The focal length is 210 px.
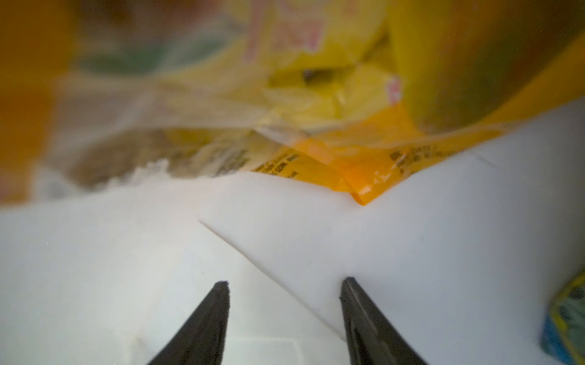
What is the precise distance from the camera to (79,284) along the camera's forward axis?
14.4 centimetres

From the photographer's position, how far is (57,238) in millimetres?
148

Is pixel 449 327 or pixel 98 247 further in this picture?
pixel 98 247

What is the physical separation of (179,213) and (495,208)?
151mm

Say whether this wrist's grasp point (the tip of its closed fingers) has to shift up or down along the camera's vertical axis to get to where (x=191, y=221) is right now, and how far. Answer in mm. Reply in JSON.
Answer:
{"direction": "up", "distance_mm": 24}

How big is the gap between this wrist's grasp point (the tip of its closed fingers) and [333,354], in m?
0.041

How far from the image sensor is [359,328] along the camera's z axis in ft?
0.247

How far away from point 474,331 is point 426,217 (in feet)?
0.153

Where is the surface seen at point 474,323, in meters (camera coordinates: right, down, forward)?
(0.078, 0.058, 0.084)

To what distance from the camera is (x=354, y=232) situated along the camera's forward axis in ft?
0.314

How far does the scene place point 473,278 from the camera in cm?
8.4

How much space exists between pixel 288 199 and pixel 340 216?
26 millimetres

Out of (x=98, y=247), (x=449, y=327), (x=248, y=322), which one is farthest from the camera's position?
(x=98, y=247)

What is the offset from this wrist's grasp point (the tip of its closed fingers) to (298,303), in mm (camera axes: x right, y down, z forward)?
(8, 11, 10)

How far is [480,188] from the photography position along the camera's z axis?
8.2 centimetres

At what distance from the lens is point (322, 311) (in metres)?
0.101

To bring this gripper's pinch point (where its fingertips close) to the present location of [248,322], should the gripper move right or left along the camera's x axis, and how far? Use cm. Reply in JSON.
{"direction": "left", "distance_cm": 1.8}

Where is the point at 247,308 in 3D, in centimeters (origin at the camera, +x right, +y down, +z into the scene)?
(-2.0, 6.9, 11.1)

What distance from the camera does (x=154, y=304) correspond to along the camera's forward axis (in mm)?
128

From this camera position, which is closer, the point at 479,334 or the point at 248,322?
the point at 479,334

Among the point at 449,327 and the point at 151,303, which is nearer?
the point at 449,327

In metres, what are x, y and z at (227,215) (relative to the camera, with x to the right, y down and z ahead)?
(-0.031, 0.022, 0.112)

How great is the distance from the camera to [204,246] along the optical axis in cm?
11.7

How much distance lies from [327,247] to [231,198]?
2.18 inches

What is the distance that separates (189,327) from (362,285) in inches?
2.87

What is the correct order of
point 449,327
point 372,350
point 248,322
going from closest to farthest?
point 372,350, point 449,327, point 248,322

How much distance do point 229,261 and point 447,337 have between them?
4.12 inches
